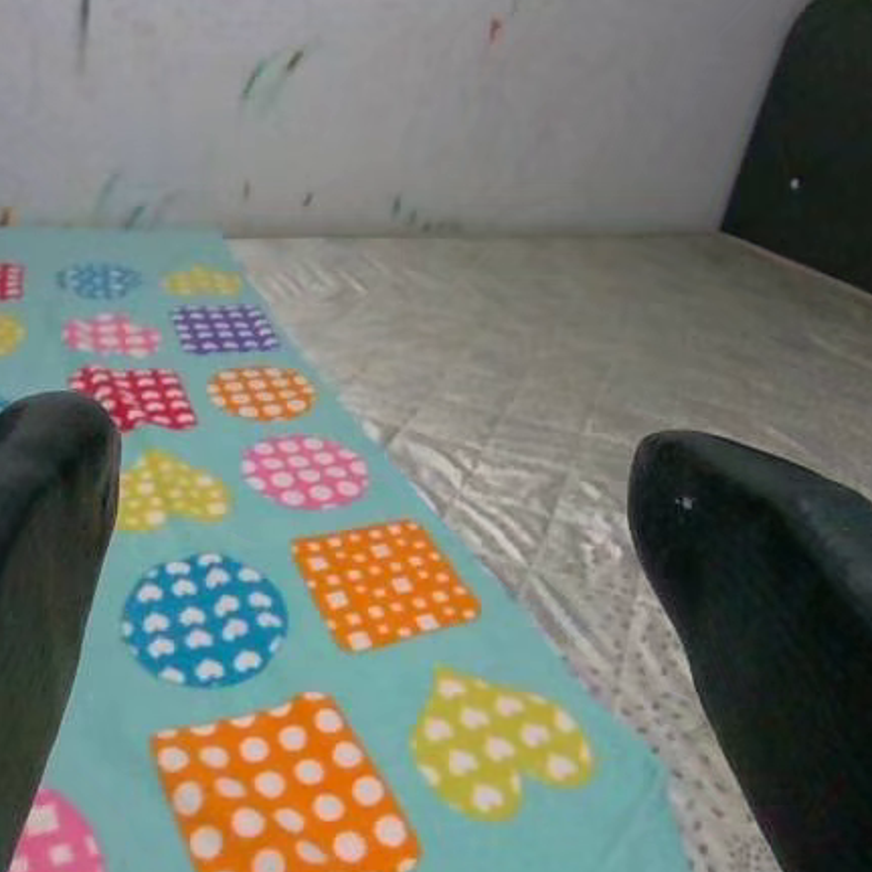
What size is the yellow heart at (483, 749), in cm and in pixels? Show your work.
Real size ≈ 11.6 cm
Endpoints: (416, 730), (585, 780)
Size in the image = sqrt((585 - 416)^2 + (780 - 730)^2) = 176 px
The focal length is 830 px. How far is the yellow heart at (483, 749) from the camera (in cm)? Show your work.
Depth = focal length * real size / size in the image = 830 * 11.6 / 176 = 54.7 cm
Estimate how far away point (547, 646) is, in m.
0.667
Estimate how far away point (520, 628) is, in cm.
68.1
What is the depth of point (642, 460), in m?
0.102
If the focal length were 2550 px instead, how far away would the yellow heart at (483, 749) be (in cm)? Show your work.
Depth = focal length * real size / size in the image = 2550 * 11.6 / 176 = 168.1 cm
